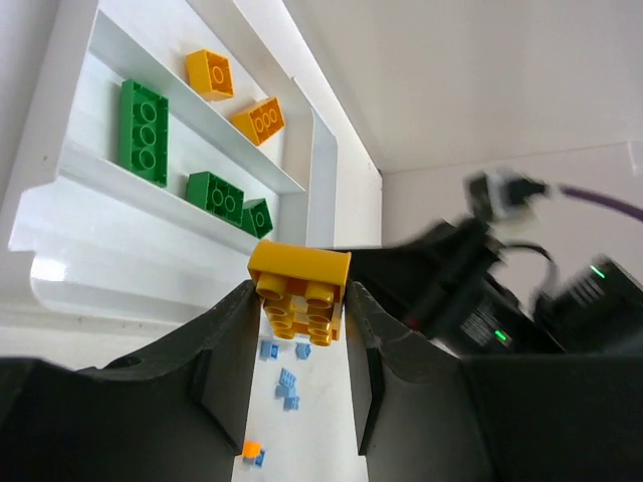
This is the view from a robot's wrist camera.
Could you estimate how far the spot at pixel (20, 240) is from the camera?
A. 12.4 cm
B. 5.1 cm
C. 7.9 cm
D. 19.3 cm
D

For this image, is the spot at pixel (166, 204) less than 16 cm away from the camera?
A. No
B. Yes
A

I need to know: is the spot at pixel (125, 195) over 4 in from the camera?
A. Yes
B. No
A

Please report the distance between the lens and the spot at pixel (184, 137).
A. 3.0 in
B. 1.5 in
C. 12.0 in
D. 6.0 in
C

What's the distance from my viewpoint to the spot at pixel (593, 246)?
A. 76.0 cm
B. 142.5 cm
A

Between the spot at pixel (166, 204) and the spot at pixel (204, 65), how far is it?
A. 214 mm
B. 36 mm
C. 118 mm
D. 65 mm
C

